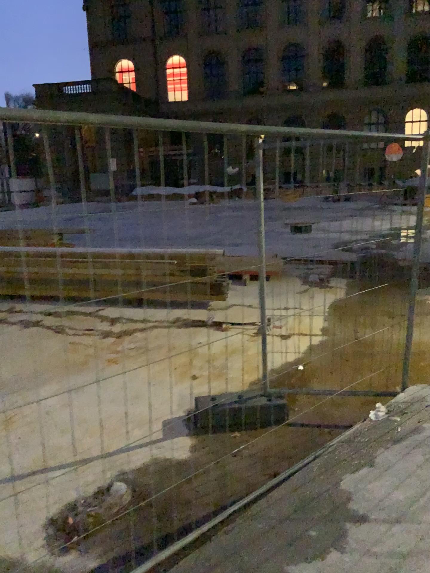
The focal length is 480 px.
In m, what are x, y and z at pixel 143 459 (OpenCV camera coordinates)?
(-0.45, 1.15, 3.06)

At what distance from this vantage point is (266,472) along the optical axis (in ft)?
9.04

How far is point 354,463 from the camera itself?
255 cm

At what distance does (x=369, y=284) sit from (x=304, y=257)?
70cm

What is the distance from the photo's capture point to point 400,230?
2.97m

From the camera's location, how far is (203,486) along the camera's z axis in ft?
8.56

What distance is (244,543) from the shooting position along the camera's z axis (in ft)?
6.75

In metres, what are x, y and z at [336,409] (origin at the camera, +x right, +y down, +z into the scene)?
(0.84, 0.89, 3.29)

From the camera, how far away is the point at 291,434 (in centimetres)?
306

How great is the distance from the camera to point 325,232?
2.55 metres

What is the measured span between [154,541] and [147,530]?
0.31 feet

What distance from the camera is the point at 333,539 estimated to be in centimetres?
204

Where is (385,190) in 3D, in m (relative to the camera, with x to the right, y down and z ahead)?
(1.04, -0.55, 2.89)

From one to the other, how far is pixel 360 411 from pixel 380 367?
1.10 ft

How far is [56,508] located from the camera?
256cm
